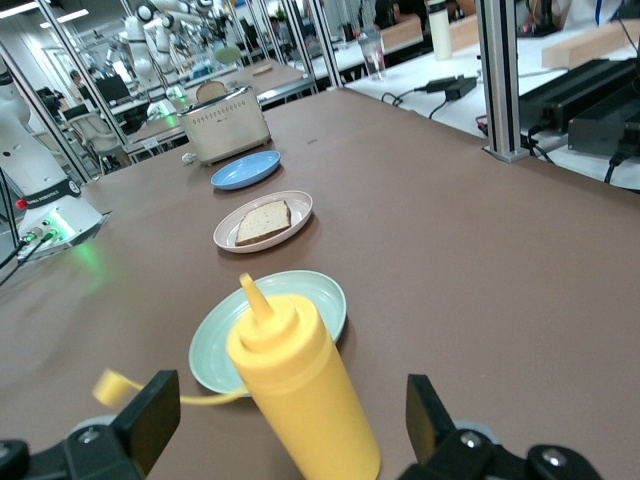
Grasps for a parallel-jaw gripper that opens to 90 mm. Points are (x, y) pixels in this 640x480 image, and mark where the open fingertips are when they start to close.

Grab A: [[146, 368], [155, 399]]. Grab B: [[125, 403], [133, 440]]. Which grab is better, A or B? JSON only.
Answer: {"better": "B", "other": "finger_hits_object"}

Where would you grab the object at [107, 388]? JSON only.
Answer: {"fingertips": [[133, 397], [140, 435]]}

